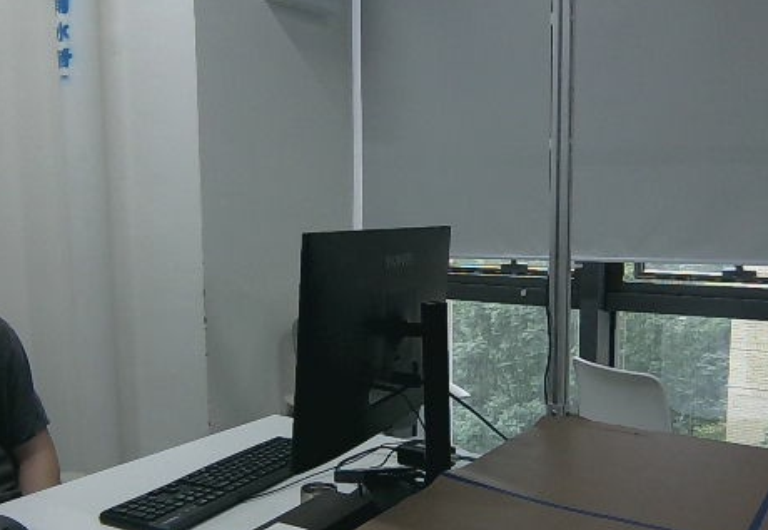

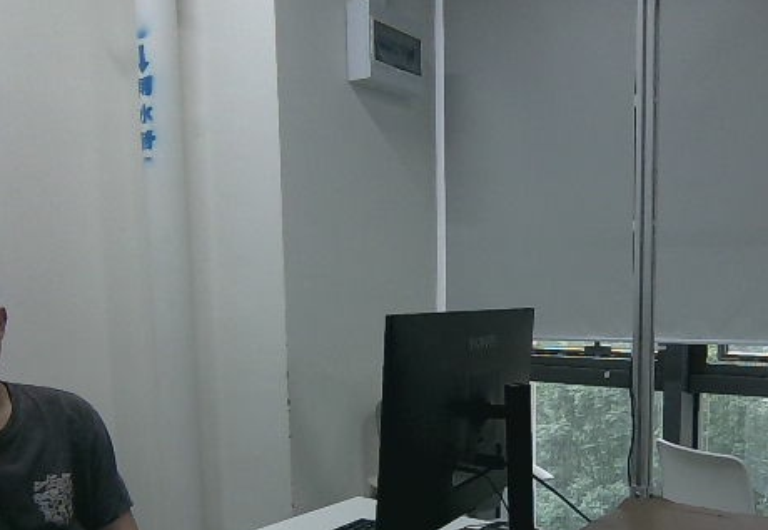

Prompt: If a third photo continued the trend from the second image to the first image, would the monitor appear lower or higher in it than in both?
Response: higher

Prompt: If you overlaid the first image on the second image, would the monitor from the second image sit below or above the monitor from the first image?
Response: below

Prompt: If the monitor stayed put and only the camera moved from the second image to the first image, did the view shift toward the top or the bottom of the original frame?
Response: the bottom

